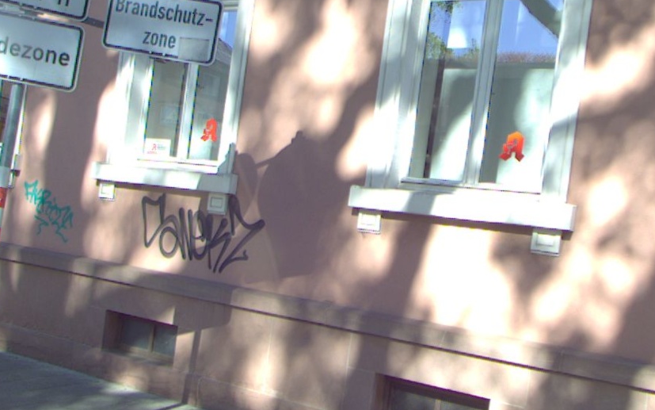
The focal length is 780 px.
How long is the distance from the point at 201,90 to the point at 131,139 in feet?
2.30

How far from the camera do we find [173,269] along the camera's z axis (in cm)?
601

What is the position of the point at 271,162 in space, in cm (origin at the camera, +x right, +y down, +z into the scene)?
(-39, -29, 563)

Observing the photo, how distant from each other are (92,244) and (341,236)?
2.42 m

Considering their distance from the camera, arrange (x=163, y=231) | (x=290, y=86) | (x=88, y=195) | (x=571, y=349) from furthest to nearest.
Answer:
(x=88, y=195), (x=163, y=231), (x=290, y=86), (x=571, y=349)

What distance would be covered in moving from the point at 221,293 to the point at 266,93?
1.42 metres

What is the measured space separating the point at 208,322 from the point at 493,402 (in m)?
2.21

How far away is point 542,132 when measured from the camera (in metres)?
5.23

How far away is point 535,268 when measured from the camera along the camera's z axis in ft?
14.7

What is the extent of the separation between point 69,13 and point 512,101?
288 centimetres

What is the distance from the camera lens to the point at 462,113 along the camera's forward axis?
5569 millimetres

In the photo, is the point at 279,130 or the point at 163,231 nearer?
the point at 279,130

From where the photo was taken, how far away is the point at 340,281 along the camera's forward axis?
5.19 meters

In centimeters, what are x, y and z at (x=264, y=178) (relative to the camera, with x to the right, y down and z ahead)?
(-45, -18, 564)

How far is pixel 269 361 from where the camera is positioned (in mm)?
5379

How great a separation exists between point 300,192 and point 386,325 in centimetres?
116

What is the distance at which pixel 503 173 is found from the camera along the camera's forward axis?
5.33 metres

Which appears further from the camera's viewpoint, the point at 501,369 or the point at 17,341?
the point at 17,341

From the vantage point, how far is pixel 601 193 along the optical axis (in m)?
4.37

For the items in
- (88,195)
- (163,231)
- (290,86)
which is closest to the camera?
(290,86)

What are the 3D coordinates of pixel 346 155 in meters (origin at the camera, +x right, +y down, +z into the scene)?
(0.13, -0.32, 5.28)

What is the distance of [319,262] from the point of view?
5.33 meters
